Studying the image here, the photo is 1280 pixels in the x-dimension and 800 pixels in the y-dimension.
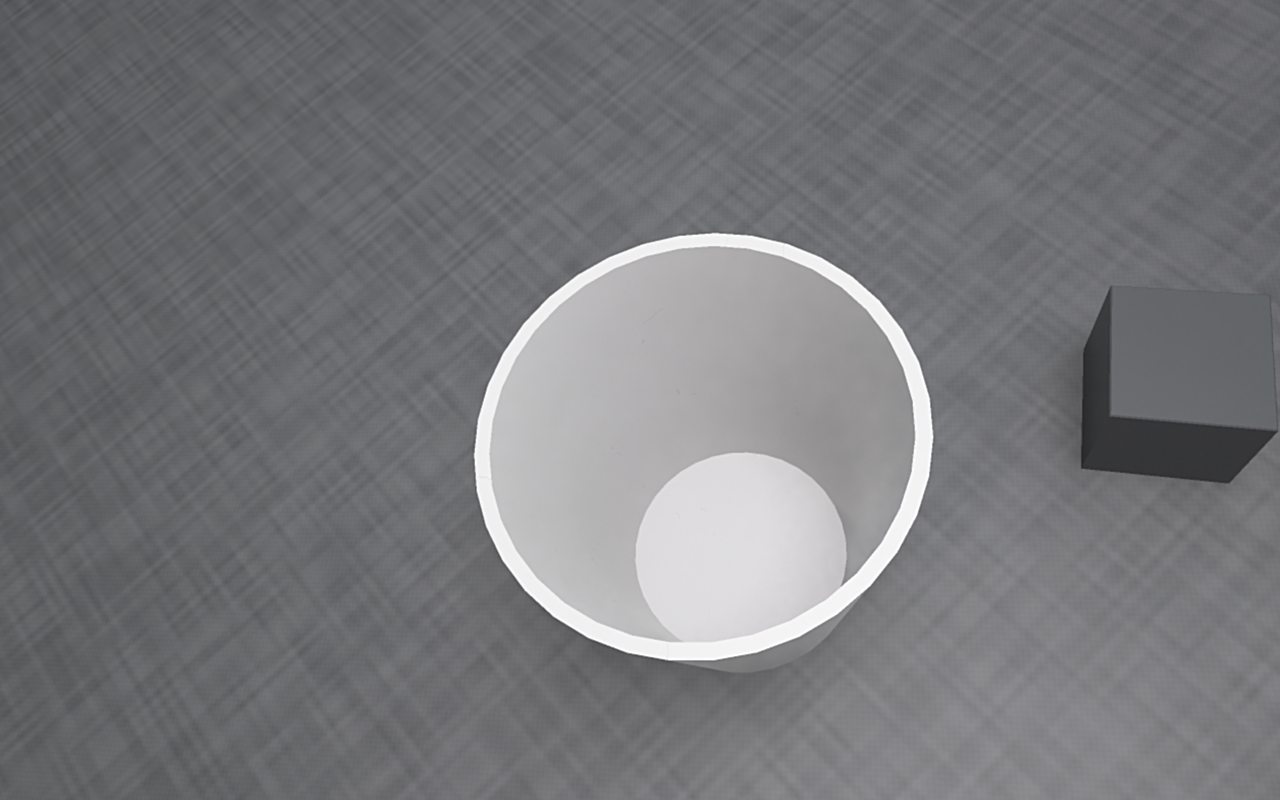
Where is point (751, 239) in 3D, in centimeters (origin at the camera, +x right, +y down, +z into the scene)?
(2.3, -3.3, 21.1)

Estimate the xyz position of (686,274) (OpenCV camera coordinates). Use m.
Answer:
(0.010, -0.027, 0.221)

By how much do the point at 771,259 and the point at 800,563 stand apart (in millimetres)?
91

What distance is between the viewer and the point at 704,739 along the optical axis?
0.840 ft

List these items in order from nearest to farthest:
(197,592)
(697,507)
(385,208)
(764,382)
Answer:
1. (764,382)
2. (697,507)
3. (197,592)
4. (385,208)

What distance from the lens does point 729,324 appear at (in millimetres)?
234

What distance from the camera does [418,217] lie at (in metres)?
0.34

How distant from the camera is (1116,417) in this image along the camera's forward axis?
0.772 ft

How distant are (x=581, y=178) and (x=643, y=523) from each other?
0.12m

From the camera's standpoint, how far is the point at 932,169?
312mm

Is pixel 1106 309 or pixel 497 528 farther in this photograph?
pixel 1106 309

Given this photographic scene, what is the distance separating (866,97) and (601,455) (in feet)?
0.51

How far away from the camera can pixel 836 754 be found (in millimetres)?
249

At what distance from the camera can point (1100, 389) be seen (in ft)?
0.82

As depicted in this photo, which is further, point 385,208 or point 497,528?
point 385,208

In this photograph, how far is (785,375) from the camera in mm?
243

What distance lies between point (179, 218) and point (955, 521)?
0.912 feet

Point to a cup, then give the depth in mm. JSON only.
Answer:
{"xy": [704, 450], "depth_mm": 279}
